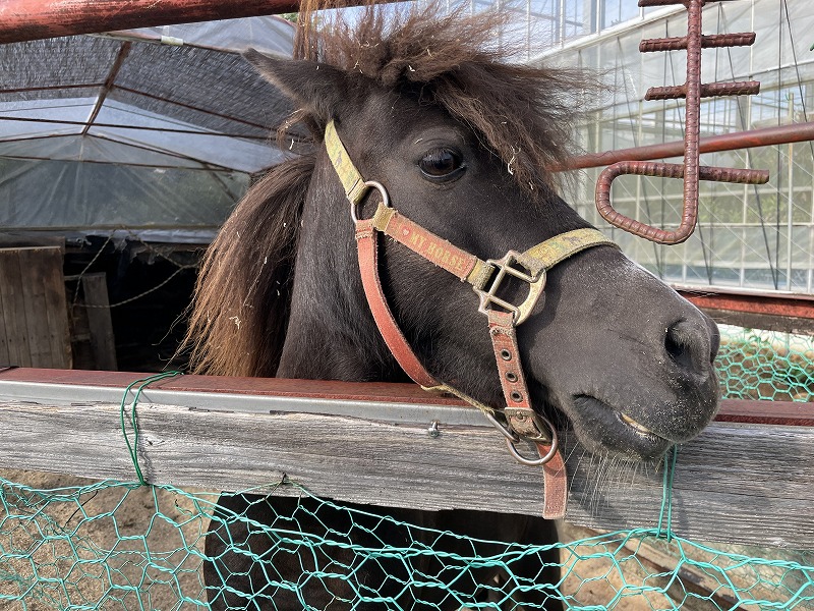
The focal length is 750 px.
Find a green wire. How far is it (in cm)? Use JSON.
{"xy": [132, 417], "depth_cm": 66.0}
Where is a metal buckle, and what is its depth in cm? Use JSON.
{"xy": [518, 274], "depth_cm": 62.8}
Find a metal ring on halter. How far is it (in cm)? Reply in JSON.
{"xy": [517, 438], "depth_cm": 59.7}
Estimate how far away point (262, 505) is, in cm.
73.8
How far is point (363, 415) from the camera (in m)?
0.624
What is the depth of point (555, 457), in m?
0.586
